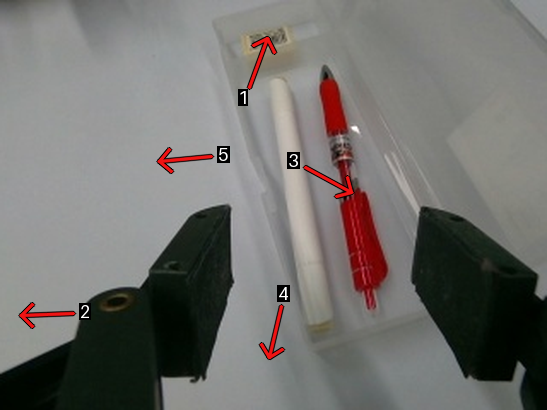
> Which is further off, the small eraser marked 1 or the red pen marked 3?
small eraser
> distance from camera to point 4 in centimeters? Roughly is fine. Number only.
16
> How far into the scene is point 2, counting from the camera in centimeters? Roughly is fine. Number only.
19
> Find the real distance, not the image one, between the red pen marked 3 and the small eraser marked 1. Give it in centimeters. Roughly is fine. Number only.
12
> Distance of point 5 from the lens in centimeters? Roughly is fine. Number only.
22
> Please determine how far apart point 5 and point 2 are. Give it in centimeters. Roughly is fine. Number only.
11
